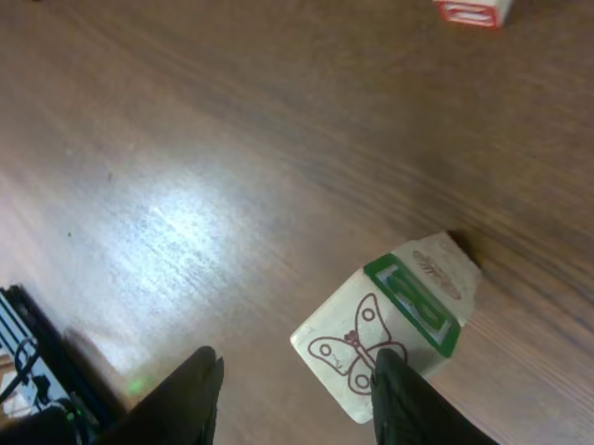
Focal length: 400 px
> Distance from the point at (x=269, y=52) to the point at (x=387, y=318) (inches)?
9.1 in
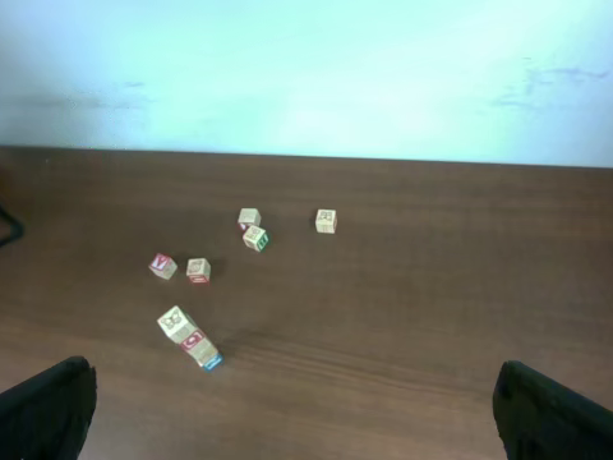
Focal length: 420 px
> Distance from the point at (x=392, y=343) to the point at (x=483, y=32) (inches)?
17.8 in
